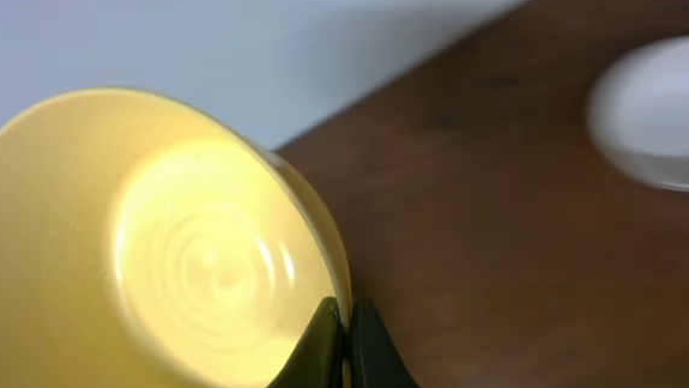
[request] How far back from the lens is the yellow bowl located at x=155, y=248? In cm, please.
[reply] 14.8 cm.
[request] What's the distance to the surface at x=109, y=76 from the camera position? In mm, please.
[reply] 389 mm.
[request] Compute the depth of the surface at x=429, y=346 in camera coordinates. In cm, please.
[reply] 36.4 cm.
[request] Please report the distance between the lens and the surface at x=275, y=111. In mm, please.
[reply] 479 mm.
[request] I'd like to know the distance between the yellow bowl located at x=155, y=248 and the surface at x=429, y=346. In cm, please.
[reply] 29.0 cm.
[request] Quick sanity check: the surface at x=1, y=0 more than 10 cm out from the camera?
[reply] Yes.
